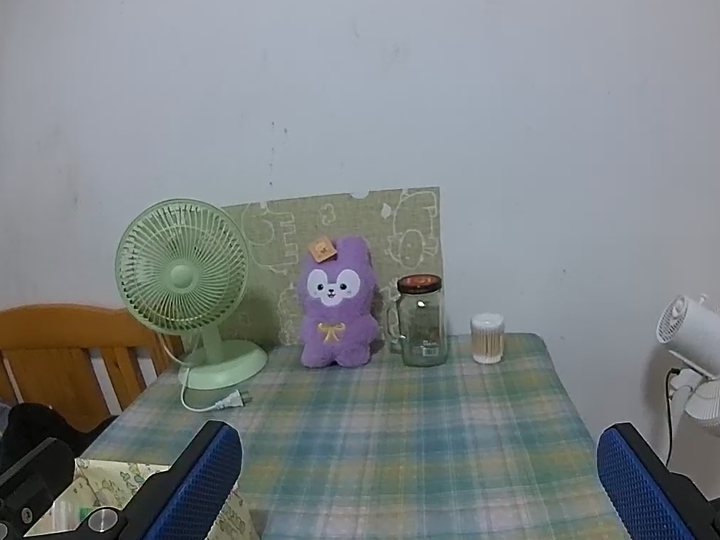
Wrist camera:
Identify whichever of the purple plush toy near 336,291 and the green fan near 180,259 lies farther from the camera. the purple plush toy
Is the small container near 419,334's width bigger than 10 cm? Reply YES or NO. NO
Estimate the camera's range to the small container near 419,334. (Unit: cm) 71.7 cm
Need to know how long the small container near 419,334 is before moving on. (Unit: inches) 5.9 in
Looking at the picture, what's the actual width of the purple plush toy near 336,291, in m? 0.121 m
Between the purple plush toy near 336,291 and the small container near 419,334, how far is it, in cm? 15.6 cm
